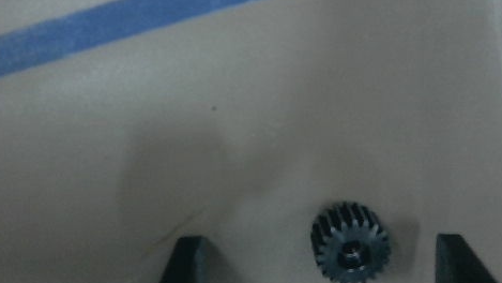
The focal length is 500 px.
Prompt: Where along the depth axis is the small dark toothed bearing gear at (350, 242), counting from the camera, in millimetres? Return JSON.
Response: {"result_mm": 143}

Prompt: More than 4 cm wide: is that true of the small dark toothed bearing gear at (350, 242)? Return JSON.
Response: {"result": false}

